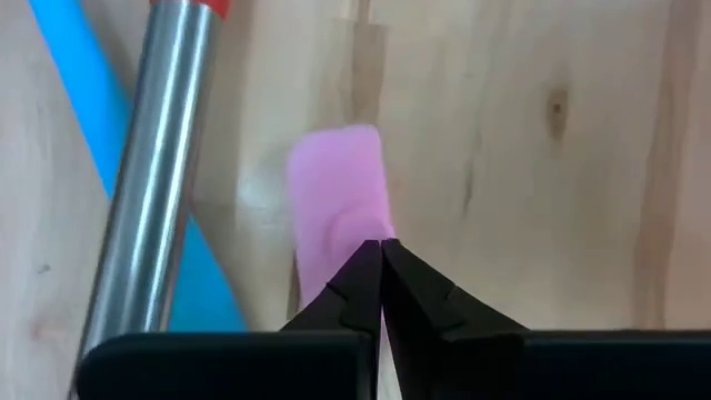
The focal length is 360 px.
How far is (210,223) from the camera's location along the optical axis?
0.372 feet

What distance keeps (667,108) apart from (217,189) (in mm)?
156

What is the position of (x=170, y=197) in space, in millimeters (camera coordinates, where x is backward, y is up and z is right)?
(-86, 1, -44)

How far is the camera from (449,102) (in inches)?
4.76

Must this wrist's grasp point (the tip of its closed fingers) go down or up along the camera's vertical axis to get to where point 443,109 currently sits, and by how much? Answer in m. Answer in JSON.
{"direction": "up", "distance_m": 0.049}

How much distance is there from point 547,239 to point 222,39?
0.13m

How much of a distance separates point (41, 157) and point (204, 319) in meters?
0.07

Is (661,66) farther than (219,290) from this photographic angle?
Yes

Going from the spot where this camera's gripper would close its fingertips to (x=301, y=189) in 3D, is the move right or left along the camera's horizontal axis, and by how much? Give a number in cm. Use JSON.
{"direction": "left", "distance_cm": 2.6}

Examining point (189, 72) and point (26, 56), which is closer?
point (189, 72)

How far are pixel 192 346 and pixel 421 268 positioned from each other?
2.27 inches

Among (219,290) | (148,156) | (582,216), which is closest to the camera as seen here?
(148,156)

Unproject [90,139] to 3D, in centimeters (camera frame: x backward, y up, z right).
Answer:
(-9.5, 1.6, -7.0)

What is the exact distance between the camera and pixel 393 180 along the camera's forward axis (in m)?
0.12

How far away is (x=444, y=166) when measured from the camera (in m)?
0.12

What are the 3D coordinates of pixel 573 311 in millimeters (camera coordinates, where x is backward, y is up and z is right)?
(-126, -39, 77)

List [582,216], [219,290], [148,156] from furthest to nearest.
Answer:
[582,216]
[219,290]
[148,156]

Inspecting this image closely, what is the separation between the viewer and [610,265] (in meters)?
0.13

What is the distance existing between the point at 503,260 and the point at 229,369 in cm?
10.9

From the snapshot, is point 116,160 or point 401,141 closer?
point 116,160

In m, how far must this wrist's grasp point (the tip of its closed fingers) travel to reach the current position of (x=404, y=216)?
0.02

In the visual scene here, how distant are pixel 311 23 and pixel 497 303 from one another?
0.11 metres

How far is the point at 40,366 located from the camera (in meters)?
0.12

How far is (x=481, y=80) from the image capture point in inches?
4.78

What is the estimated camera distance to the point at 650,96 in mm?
125

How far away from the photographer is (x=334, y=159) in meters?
0.11

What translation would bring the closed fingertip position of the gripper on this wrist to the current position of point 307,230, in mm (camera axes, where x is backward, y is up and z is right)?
(0, 10, -24)
